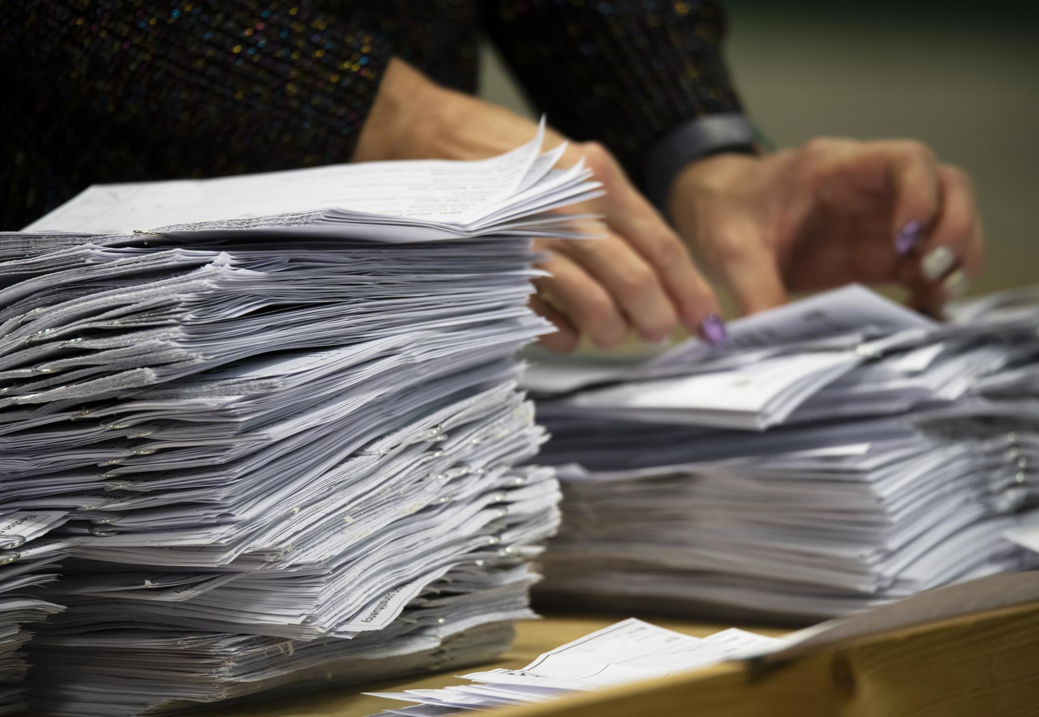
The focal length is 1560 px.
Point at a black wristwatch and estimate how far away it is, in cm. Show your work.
Position in the image: (695, 148)
Edges: (645, 180), (746, 117)
Size in pixels = sqrt((746 - 645)^2 + (180 - 117)^2) = 119 px
True size: about 6.0 cm
Depth = focal length * true size / size in pixels = 1560 * 6.0 / 119 = 78.7 cm
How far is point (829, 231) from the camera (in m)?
0.802
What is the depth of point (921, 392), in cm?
59.4
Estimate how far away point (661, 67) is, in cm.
79.4
